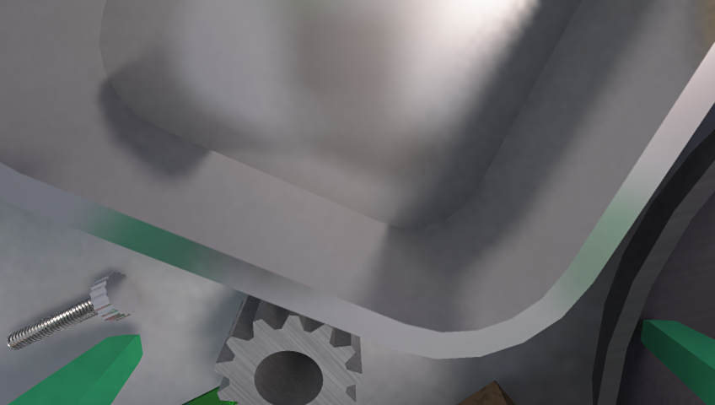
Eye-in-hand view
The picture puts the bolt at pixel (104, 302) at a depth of 9 cm.
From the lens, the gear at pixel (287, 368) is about 9 cm away.
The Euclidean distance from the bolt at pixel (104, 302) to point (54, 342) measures 3 cm.
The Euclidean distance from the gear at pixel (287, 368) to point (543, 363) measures 6 cm.
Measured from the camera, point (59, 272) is 10 cm away.
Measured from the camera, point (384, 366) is 11 cm away.
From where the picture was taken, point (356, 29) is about 8 cm away.
